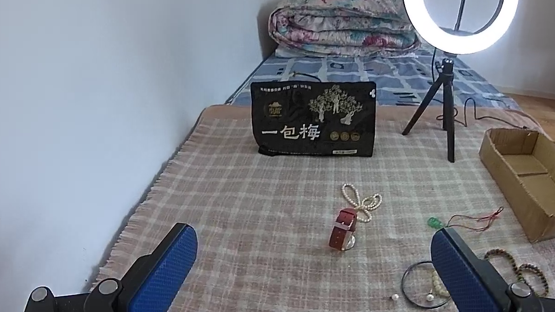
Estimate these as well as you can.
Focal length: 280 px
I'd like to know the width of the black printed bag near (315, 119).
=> 14.6 cm
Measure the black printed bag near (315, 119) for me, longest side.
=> 23.5 cm
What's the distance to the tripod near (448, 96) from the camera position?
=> 51.7 cm
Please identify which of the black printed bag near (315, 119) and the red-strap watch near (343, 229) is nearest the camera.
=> the red-strap watch
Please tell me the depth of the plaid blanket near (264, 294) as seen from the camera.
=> 30.9 cm
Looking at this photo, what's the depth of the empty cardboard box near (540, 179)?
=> 43.4 cm
